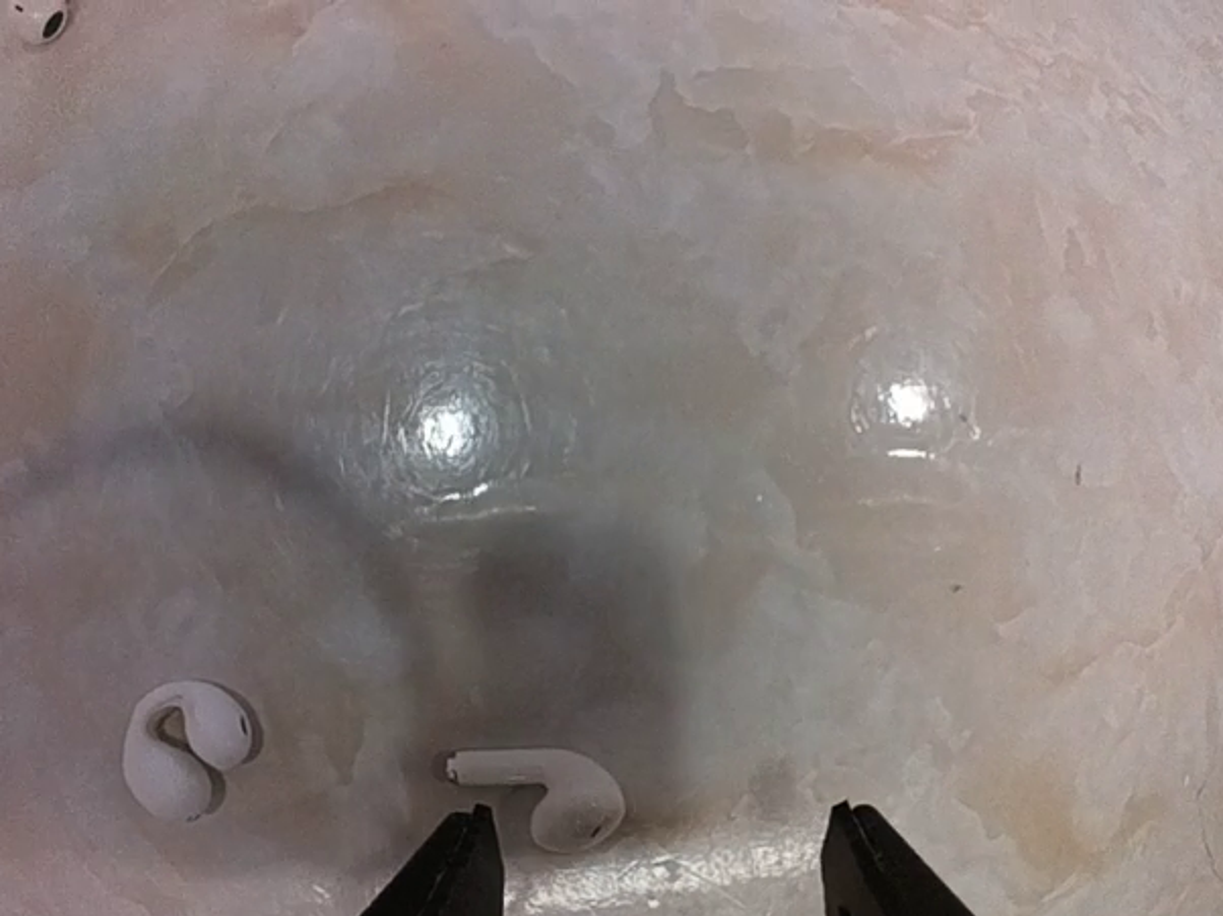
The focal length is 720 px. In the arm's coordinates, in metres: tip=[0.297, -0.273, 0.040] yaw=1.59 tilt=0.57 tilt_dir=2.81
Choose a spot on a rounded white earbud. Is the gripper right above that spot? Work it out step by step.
Rounded white earbud: at (584, 807)
Going straight down, the gripper lands at: (621, 775)
Gap right in the image ≈ -0.007 m
Gap up in the image ≈ -0.007 m
Image right, in the arm's axes = (cos(yaw), sin(yaw)) = (cos(1.59), sin(1.59)) = (-0.019, 1.000)
Image up, in the arm's axes = (-sin(yaw), cos(yaw)) = (-1.000, -0.019)
Move = gap right * image right + gap up * image up = -0.007 * (-0.019, 1.000) + (-0.007) * (-1.000, -0.019) = (0.007, -0.007) m
Goal = tip + move = (0.297, -0.273) + (0.007, -0.007) = (0.304, -0.280) m
Length of the move = sqrt(0.007^2 + (-0.007)^2) = 0.010 m
Lined up (within 0.02 m)? 0.010 < 0.02, so yes
